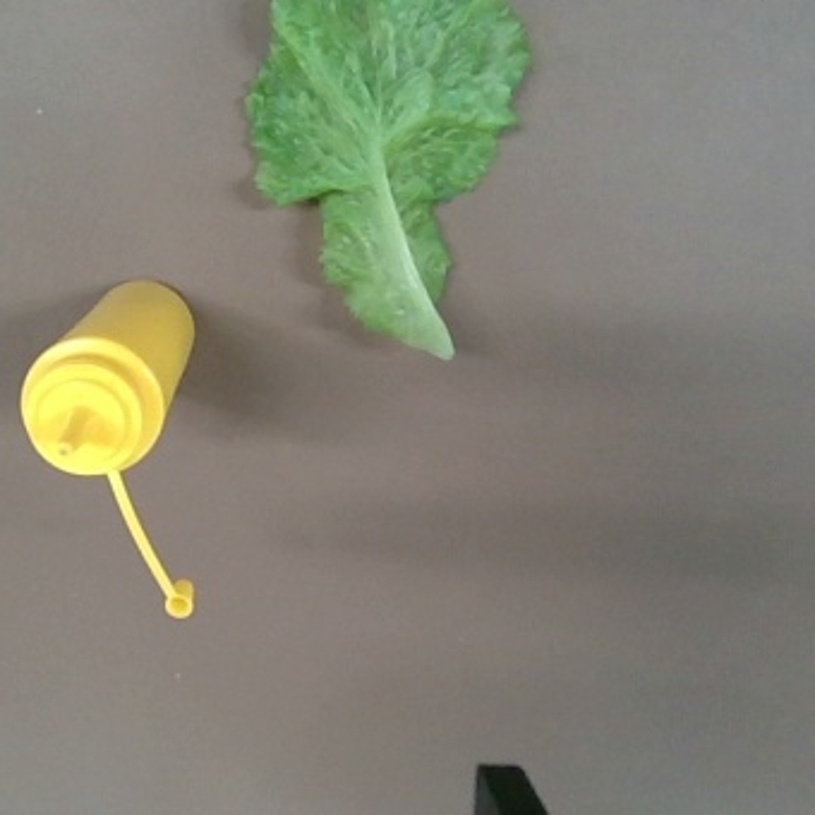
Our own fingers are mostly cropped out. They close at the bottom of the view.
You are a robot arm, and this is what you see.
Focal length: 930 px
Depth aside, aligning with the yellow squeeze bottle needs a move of 4.3 cm to the left and 6.1 cm up.
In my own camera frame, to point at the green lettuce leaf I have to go up.
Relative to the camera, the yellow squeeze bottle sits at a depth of 29.5 cm.
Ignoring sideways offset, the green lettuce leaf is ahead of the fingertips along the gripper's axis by 24.4 cm.
